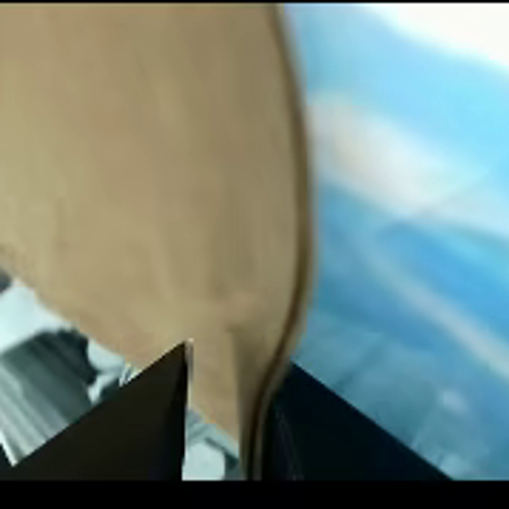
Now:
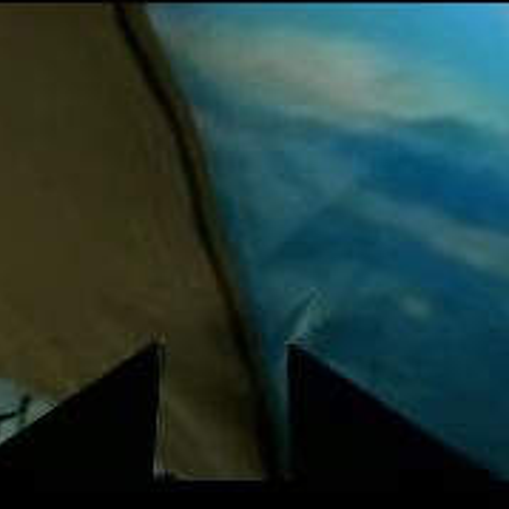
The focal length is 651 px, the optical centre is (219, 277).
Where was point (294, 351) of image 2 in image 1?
on the gripper
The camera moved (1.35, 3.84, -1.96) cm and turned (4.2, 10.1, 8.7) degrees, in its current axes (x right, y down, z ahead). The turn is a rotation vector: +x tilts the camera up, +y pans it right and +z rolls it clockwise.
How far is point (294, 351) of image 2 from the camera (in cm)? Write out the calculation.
Match in image 1: it moves with the camera, so can't triangulate
Estimated depth ≈ 19.1 cm
